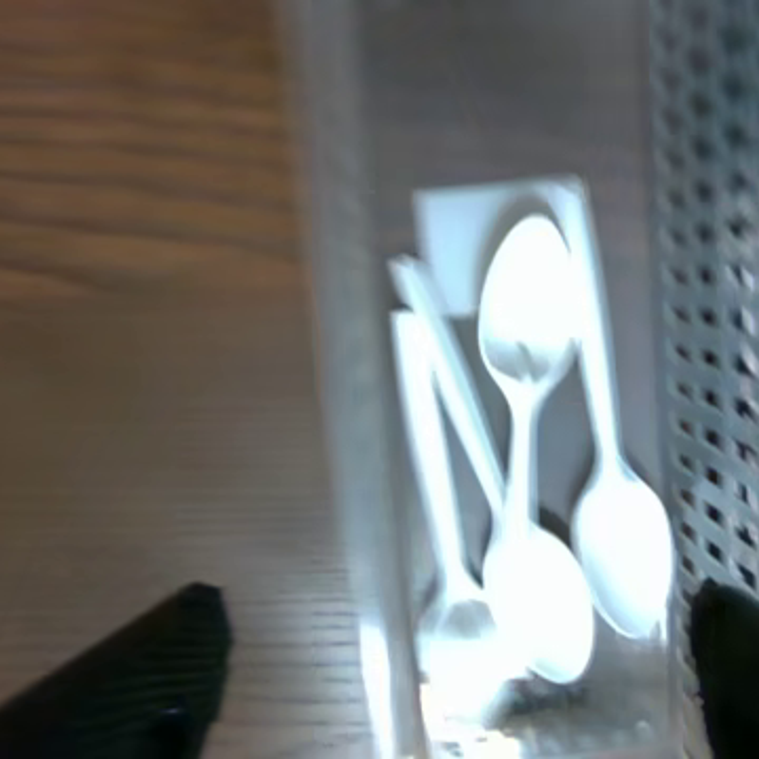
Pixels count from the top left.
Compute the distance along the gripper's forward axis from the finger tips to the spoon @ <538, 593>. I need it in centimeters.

Around 13.4 cm

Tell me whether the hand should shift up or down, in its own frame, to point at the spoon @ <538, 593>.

Down

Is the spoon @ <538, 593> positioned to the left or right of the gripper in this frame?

Right

